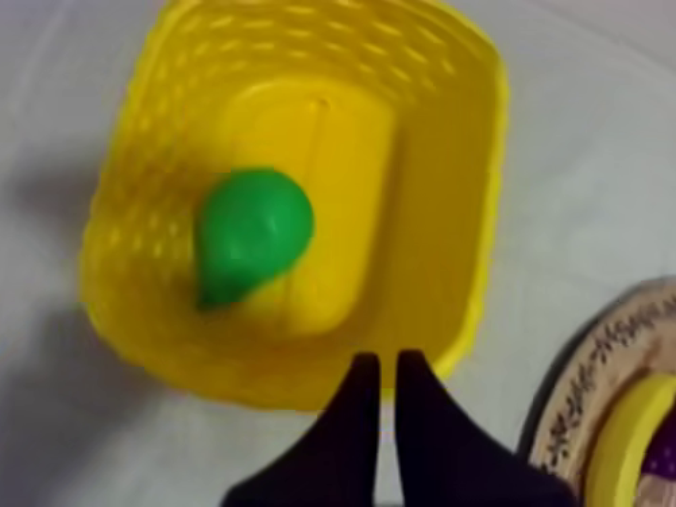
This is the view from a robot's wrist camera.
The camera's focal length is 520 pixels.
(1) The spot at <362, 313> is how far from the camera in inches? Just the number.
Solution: 13.3
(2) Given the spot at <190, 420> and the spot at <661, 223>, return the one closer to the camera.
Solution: spot at <190, 420>
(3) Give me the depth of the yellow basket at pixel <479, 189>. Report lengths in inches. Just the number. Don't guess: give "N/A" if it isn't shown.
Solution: 10.2
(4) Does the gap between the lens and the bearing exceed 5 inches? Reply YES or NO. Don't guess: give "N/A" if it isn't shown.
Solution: N/A
